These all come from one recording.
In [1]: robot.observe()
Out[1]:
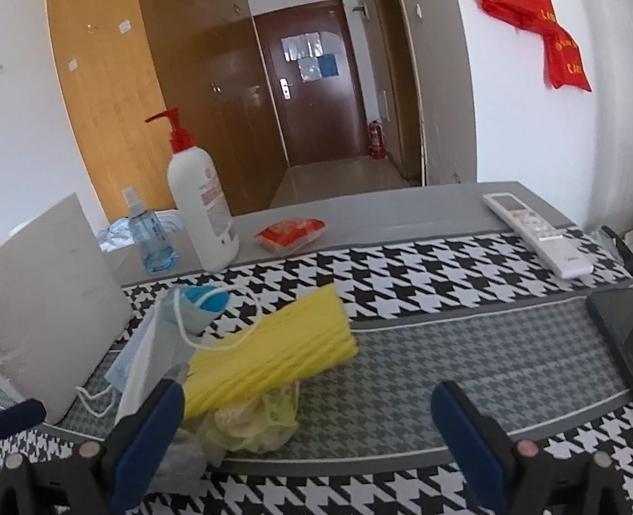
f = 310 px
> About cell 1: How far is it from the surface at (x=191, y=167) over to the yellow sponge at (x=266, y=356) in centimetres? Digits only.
23.8
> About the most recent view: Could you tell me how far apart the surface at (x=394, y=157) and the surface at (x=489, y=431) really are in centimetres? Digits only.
321.7
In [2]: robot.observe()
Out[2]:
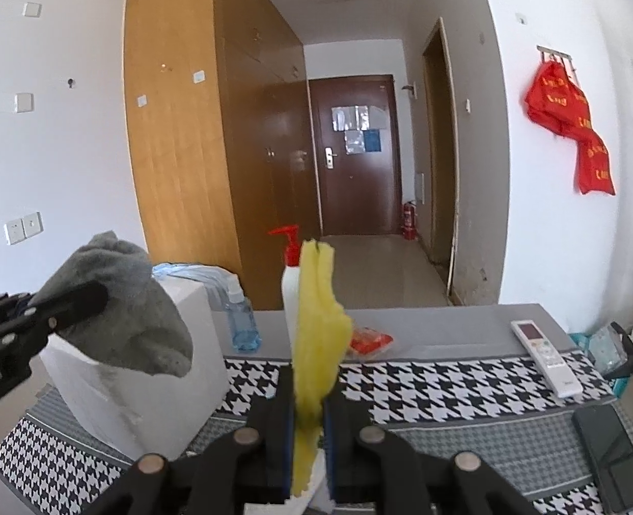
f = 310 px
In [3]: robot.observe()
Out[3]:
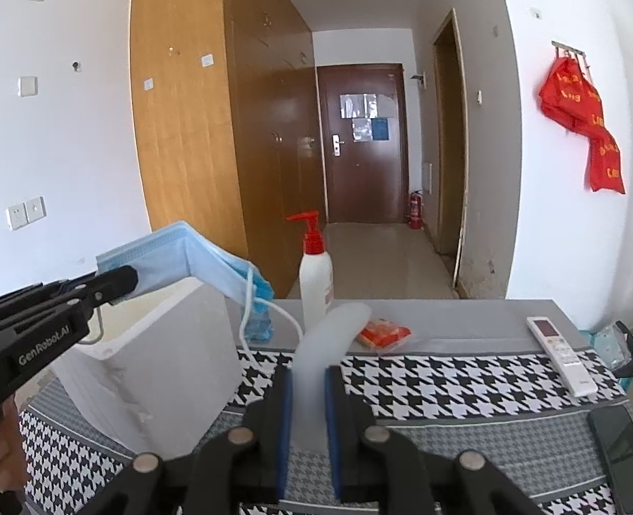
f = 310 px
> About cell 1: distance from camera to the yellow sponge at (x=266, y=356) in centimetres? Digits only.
15.5
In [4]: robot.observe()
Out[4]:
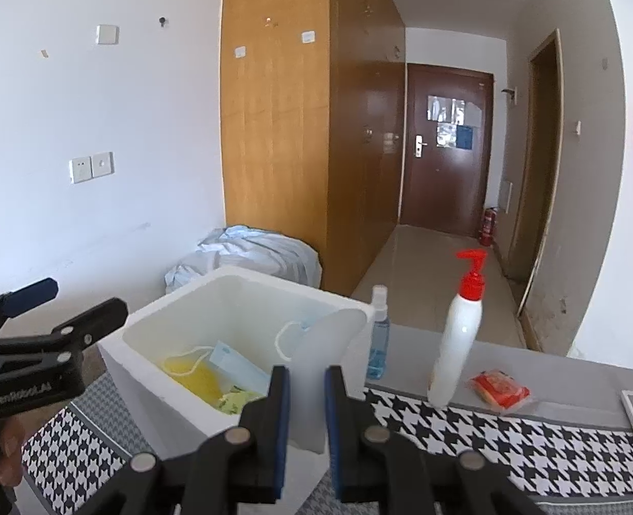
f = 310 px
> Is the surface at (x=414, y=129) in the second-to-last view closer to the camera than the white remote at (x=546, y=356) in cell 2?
No.
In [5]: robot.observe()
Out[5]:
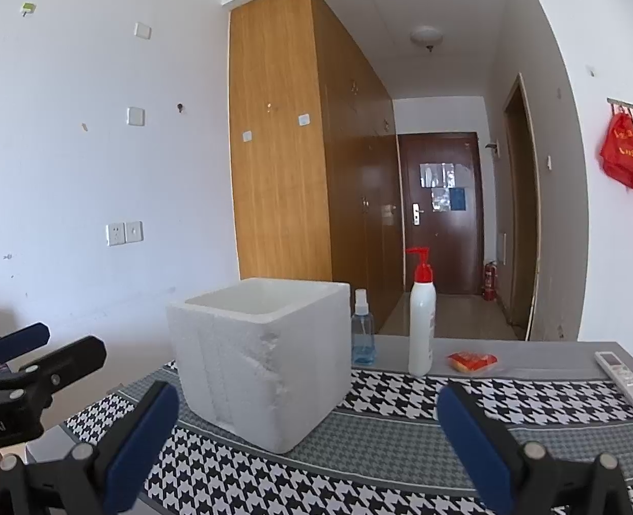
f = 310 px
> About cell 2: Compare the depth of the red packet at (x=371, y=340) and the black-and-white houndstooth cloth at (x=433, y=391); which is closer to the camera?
black-and-white houndstooth cloth
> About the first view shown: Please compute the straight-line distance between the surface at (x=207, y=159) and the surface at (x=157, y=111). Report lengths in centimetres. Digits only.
117.7
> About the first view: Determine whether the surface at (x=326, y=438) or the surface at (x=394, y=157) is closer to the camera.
surface at (x=326, y=438)
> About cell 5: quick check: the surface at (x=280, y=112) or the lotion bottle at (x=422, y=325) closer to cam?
lotion bottle at (x=422, y=325)
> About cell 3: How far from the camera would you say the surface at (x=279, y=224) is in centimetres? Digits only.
206.1
